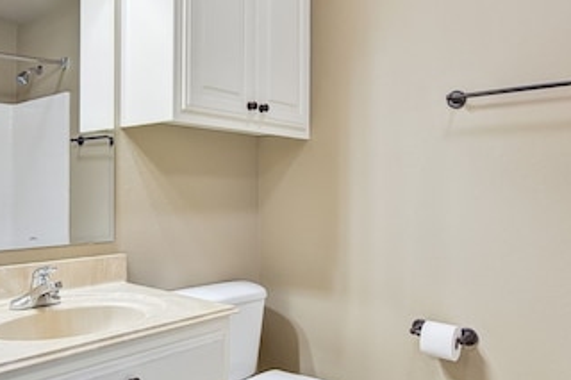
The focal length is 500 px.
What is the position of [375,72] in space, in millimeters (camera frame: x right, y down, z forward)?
(353, -487, 2179)

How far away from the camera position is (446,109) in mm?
2032

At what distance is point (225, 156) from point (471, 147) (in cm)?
99

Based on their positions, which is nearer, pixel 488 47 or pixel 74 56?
pixel 74 56

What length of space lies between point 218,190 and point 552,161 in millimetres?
1250

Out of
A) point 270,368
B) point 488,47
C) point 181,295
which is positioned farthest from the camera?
point 270,368

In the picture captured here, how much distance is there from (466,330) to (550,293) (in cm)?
30

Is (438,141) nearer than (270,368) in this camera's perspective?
Yes

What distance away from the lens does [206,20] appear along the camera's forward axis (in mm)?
1776

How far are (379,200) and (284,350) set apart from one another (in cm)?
86

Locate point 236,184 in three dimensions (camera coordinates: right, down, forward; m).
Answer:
(-0.24, -0.02, 2.36)

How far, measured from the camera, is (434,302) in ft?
6.69

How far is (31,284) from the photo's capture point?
56.9 inches

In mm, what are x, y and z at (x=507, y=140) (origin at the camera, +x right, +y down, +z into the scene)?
(755, -174, 1916)

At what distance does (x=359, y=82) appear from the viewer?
87.4 inches

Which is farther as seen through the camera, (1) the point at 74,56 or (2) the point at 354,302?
(2) the point at 354,302

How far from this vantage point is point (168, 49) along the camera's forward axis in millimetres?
1666

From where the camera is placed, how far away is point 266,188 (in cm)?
248

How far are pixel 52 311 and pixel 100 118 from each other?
2.36 ft

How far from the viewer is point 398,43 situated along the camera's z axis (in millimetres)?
2128

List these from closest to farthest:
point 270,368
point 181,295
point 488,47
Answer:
point 181,295
point 488,47
point 270,368

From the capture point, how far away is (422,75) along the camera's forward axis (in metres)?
2.08

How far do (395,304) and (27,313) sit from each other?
142cm
